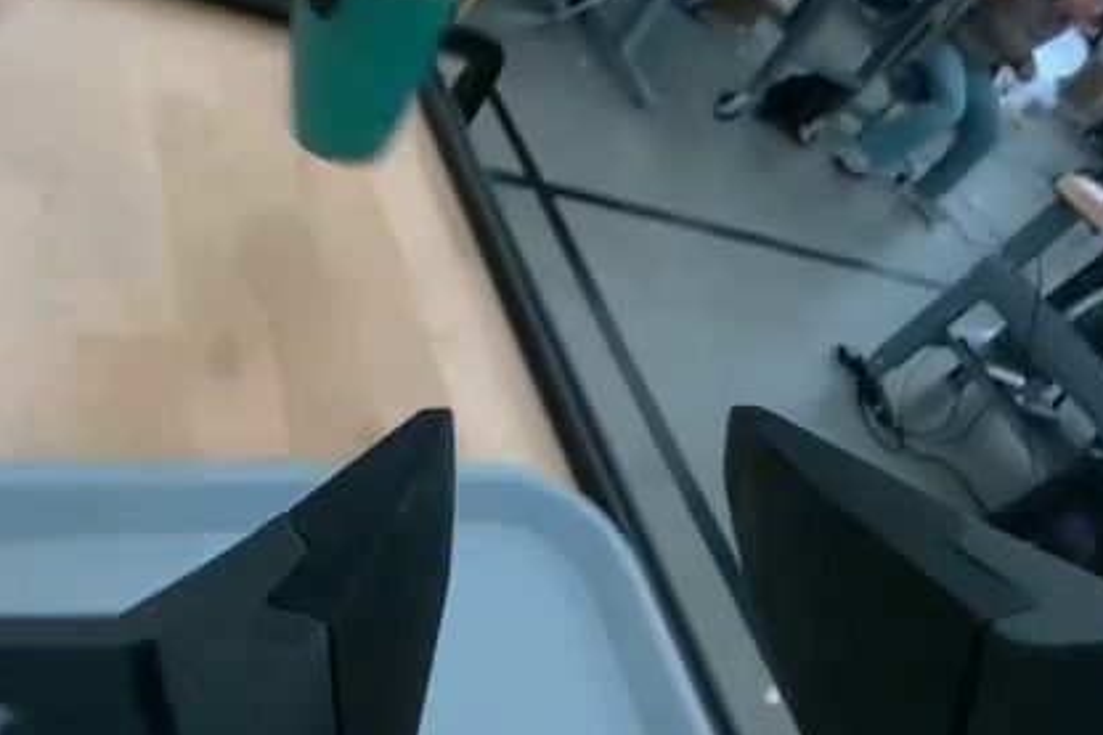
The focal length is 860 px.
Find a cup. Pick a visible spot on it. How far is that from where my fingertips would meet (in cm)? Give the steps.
Where the fingertips would meet: pixel (588, 439), depth ≈ 10.9 cm
Cup: pixel (369, 46), depth ≈ 40.8 cm
Forward = object depth - fingertip depth = 40.8 - 10.9 = 29.9 cm
Right of the fingertips ≈ -7.5 cm
Down from the fingertips ≈ -13.6 cm
Total distance = sqrt(forward^2 + right^2 + down^2) = sqrt(29.9^2 + (-7.5)^2 + (-13.6)^2) = 33.7 cm
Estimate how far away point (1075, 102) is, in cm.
465.2
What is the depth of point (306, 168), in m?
0.541
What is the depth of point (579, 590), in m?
0.427
